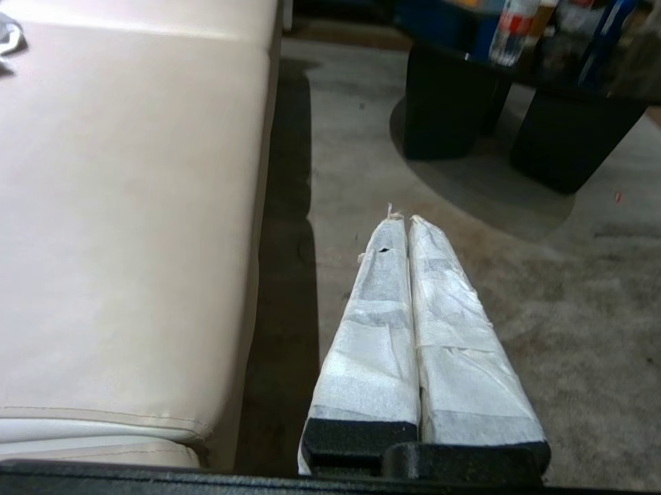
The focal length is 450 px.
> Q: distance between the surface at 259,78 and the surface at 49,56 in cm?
29.7 centimeters.
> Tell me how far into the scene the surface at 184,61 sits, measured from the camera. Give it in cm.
73.6 centimeters.
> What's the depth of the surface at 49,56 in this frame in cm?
67.5 centimeters.
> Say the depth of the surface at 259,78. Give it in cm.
73.7 centimeters.
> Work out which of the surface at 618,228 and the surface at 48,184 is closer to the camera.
The surface at 48,184.
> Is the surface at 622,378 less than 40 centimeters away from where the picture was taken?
No.
